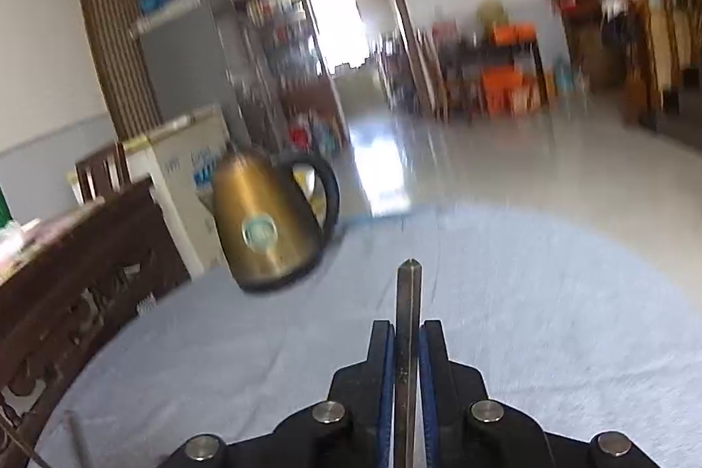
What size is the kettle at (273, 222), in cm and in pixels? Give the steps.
True span ≈ 21.4 cm
Opposite edges: (270, 288), (276, 160)
Span in pixels = sqrt((276 - 270)^2 + (288 - 160)^2) = 128 px
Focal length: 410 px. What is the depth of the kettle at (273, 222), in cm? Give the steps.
Distance from the camera = focal length * true span / span in pixels = 410 * 21.4 / 128 = 68.5 cm
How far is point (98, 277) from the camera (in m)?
0.669
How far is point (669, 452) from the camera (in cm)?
24.1
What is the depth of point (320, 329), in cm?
52.0
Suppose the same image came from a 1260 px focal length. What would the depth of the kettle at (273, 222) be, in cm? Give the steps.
Distance from the camera = focal length * true span / span in pixels = 1260 * 21.4 / 128 = 210.7 cm
